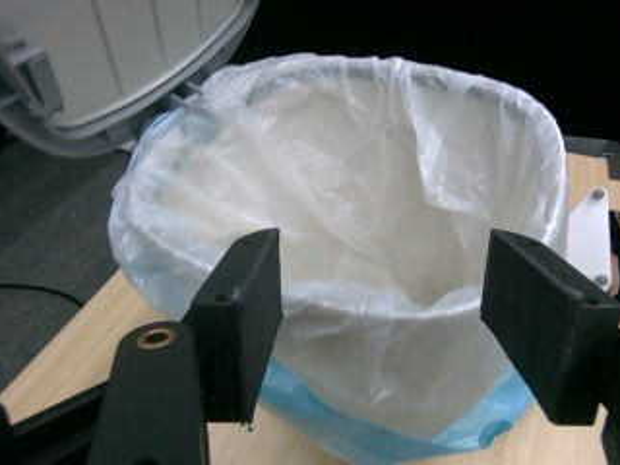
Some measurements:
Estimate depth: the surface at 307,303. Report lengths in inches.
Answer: About 6.1 in from the camera.
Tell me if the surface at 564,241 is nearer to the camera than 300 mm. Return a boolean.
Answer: true
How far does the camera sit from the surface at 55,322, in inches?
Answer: About 52.7 in.
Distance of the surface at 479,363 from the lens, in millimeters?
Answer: Depth: 160 mm.
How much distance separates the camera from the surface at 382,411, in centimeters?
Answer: It's 17.1 cm away.
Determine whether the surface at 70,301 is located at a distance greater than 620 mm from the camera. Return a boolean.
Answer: true
